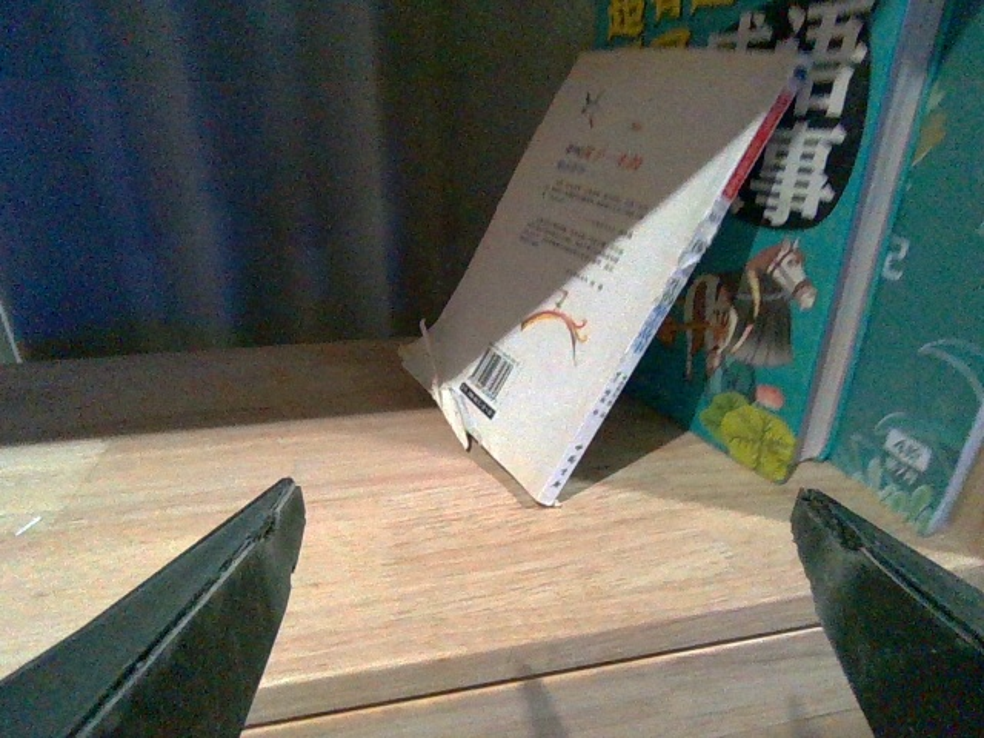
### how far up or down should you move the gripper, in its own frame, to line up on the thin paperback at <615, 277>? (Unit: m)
0.024 down

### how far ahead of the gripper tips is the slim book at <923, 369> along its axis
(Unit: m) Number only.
0.128

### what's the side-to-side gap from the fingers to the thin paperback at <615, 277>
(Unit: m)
0.044 right

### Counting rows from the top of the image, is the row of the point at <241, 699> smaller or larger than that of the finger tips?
larger

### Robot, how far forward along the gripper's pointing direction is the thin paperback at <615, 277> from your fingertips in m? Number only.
0.168

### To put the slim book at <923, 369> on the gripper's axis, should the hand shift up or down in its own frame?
down

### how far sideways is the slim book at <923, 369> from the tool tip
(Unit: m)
0.159 right

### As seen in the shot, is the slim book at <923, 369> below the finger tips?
no

